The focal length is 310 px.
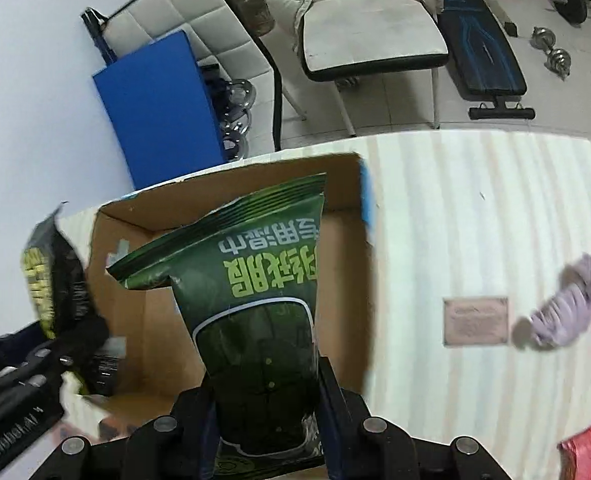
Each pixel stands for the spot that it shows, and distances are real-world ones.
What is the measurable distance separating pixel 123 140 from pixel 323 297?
29.83 inches

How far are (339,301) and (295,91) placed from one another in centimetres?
119.4

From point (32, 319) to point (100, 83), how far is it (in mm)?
645

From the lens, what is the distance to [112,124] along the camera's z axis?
73.8cm

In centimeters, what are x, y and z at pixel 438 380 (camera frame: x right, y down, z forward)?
(14.9, 13.7, 26.9)

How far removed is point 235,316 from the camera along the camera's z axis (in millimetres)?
88

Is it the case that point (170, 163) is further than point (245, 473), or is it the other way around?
point (170, 163)

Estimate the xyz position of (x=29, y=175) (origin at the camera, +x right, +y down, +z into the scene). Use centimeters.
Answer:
(-58.5, -17.5, 50.0)

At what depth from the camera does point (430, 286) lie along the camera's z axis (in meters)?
0.297

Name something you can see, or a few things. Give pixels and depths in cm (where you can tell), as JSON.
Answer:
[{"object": "striped tablecloth", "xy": [474, 225], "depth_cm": 29.3}, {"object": "purple cloth", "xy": [570, 311]}, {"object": "red-pink packet", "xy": [586, 458]}, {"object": "blue board", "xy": [165, 113], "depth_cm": 72.9}, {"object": "small brown card", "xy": [477, 321], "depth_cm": 27.1}, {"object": "dark green wipes pack", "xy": [256, 326], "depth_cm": 8.9}]

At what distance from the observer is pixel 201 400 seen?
8.5 centimetres

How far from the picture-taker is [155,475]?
49 mm

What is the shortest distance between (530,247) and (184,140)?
2.546 ft

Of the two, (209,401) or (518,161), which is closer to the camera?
(209,401)

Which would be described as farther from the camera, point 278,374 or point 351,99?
point 351,99

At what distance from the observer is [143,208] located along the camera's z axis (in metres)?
0.341

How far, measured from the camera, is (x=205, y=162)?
0.773 m

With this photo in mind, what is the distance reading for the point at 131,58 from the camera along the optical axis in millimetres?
649
